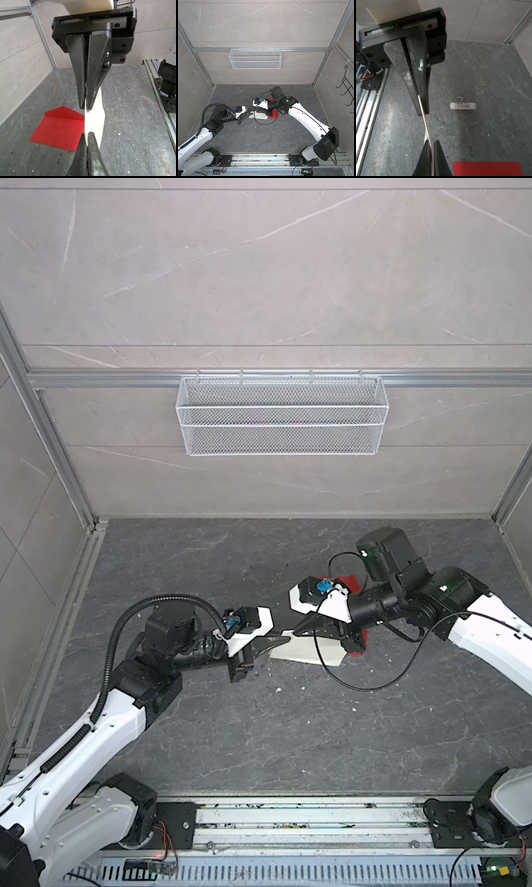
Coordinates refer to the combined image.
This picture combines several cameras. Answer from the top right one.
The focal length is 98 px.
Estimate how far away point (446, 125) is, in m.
0.361
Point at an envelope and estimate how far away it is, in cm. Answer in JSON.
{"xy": [487, 168], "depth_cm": 30.8}
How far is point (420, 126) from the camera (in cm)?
35.1
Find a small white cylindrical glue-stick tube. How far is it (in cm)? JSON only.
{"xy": [463, 106], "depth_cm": 37.4}
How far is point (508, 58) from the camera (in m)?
0.553
